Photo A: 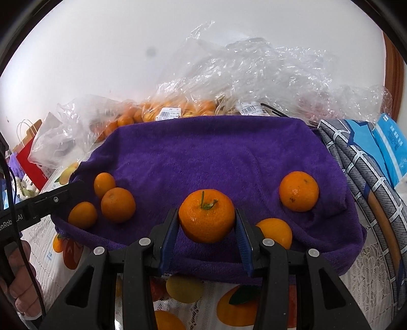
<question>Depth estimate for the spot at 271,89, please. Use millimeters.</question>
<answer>257 mm</answer>
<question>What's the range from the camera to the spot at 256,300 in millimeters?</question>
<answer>88 mm</answer>
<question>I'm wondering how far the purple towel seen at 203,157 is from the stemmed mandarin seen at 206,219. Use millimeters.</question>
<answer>124 mm</answer>
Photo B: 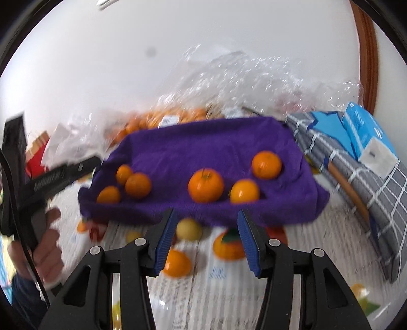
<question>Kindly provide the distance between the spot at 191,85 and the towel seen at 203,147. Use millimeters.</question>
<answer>208 mm</answer>
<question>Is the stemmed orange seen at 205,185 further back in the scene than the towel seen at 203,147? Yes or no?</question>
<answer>no</answer>
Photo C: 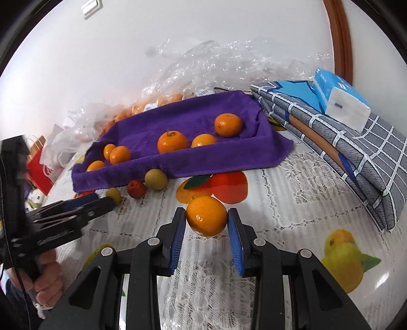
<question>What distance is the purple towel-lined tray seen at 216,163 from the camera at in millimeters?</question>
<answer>180 mm</answer>
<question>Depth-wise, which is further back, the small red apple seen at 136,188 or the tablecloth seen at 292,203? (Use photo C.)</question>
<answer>the small red apple</answer>
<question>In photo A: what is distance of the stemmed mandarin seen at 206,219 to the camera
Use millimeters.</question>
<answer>98 mm</answer>
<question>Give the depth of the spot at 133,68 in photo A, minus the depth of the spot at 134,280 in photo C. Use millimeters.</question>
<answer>265 mm</answer>
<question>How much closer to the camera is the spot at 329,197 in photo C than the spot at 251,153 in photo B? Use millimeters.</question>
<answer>124 mm</answer>
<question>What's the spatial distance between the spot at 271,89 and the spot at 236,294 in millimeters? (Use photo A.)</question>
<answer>321 mm</answer>
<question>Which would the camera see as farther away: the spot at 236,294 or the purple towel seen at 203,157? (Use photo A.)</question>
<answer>the purple towel seen at 203,157</answer>
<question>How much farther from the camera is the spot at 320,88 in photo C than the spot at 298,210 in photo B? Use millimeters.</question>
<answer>67 mm</answer>
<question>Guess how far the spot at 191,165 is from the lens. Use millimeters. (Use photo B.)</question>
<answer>257 mm</answer>
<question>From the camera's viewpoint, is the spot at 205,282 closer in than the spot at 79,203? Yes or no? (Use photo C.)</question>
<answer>yes</answer>
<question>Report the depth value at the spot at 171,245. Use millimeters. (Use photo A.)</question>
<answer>85 mm</answer>
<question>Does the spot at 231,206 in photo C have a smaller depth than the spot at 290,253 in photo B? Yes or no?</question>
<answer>no</answer>
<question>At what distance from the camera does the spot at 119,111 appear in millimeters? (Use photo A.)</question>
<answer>305 mm</answer>
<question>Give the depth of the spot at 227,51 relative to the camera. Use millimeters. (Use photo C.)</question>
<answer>340 mm</answer>
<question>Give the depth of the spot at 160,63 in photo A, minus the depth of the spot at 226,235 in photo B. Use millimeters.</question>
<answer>137 mm</answer>
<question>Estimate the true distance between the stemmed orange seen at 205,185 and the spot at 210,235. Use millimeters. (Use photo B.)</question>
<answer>57 mm</answer>
